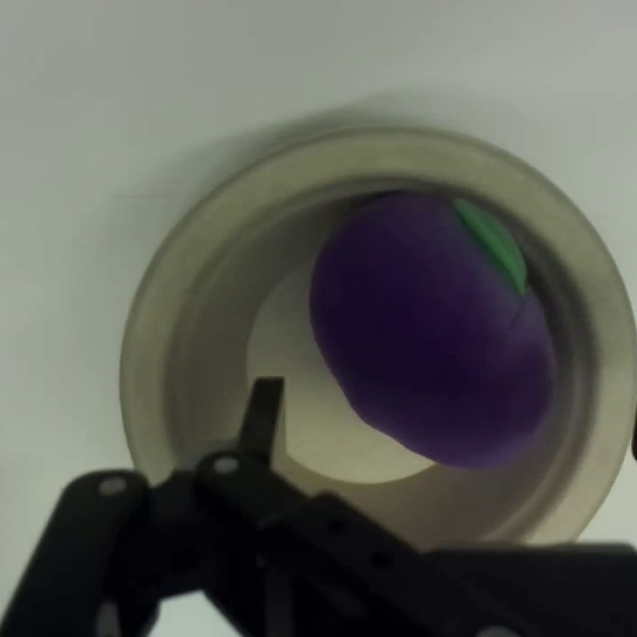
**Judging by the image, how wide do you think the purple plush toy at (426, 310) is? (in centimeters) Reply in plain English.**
The breadth of the purple plush toy at (426, 310) is about 5.9 centimeters.

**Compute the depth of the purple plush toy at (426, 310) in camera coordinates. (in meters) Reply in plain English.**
The camera is separated from the purple plush toy at (426, 310) by 0.169 meters.

